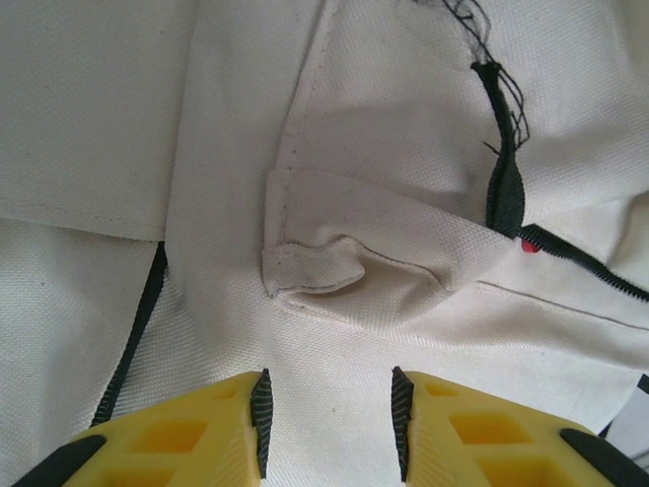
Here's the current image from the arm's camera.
Camera-to-pixel (x=61, y=190) range? Reply in plain English.
=> From the viewpoint of this photo, pixel (x=61, y=190) is 3.9 inches away.
Relative to pixel (x=255, y=27), how far back does pixel (x=385, y=371) sit? Reply in plain English.
=> The range offset of pixel (x=385, y=371) beyond pixel (x=255, y=27) is 1.4 inches.
Tell me the distance between the camera and pixel (x=197, y=182). Reply in plain English.
=> Pixel (x=197, y=182) has a depth from the camera of 4.1 inches.
Determine whether pixel (x=371, y=155) is positioned at a distance of less than 2 inches from the camera. Reply YES or NO.
=> NO
pixel (x=107, y=157) further than 2 inches from cam
Reply YES or NO.
=> YES
